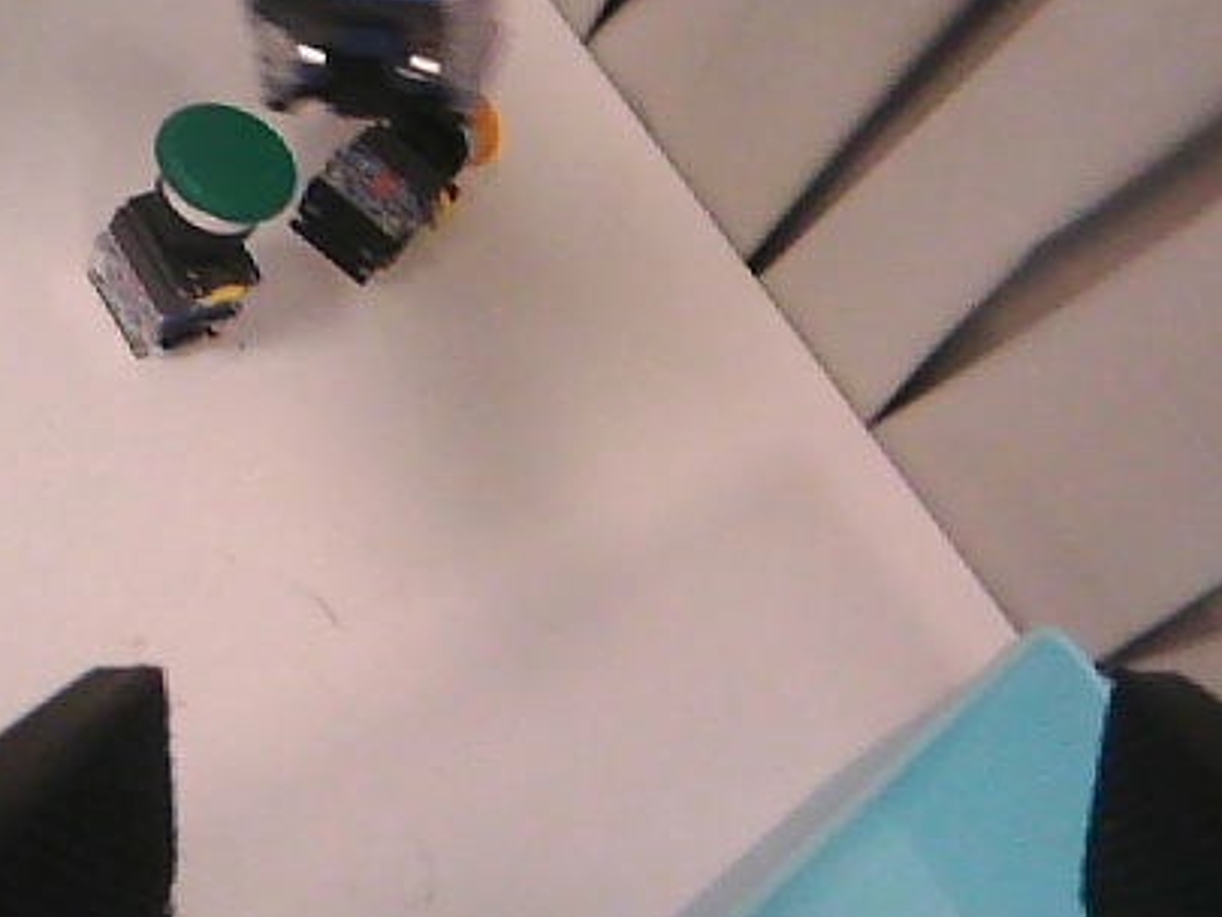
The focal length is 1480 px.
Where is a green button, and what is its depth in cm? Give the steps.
Location: (227, 164)
Opposite edges: (162, 130), (291, 194)
Size in pixels = sqrt((291 - 162)**2 + (194 - 130)**2) = 144 px
Physical size ~ 3.7 cm
Distance from the camera = focal length * physical size / size in pixels = 1480 * 3.7 / 144 = 38.0 cm
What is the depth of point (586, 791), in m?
0.46
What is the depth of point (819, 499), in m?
0.58
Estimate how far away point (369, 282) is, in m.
0.51
